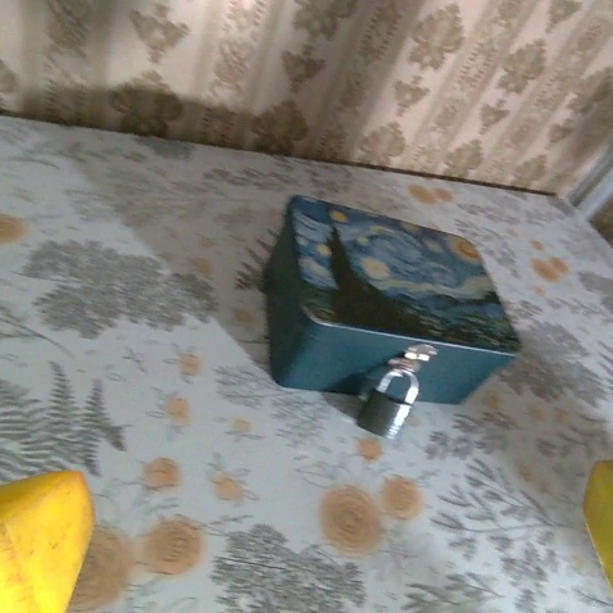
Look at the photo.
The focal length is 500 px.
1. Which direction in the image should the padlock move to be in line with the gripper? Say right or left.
Left
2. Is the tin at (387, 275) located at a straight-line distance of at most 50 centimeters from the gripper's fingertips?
Yes
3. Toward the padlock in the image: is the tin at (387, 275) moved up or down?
Down
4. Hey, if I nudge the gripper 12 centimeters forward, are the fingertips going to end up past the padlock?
No
